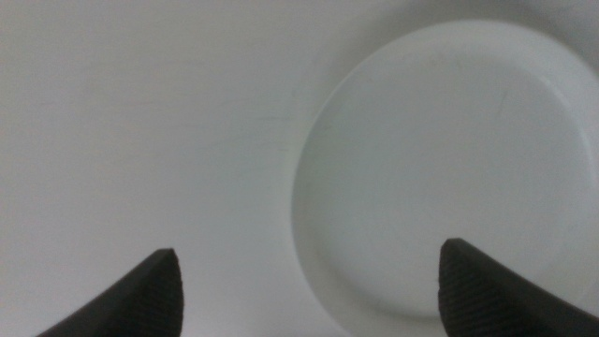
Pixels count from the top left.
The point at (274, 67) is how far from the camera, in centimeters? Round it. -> The z-distance from the camera to the point at (274, 67) is 20 centimeters.
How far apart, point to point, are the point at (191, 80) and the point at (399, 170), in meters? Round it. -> The straight-line distance between the point at (191, 80) and the point at (399, 170) is 0.11 meters.
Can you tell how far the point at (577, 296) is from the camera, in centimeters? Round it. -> From the viewpoint of this photo, the point at (577, 296) is 23 centimeters away.
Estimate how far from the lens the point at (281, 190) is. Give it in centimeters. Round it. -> The range from the camera to the point at (281, 190) is 21 centimeters.
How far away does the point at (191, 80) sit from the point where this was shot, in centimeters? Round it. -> Along the camera's viewing axis, the point at (191, 80) is 20 centimeters out.
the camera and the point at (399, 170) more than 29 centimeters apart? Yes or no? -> No
